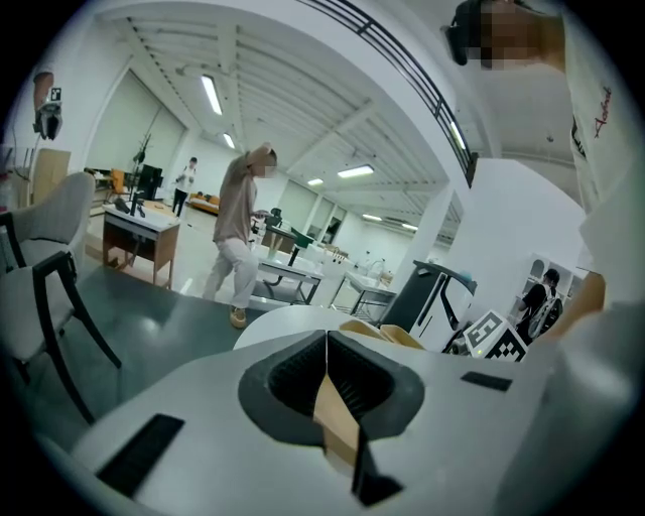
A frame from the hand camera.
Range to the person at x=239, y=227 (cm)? 106 centimeters
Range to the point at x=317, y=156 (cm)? 365 centimeters
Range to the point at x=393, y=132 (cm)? 173 centimeters
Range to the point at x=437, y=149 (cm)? 145 centimeters
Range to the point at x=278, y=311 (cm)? 36 centimeters
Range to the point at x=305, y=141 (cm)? 307 centimeters
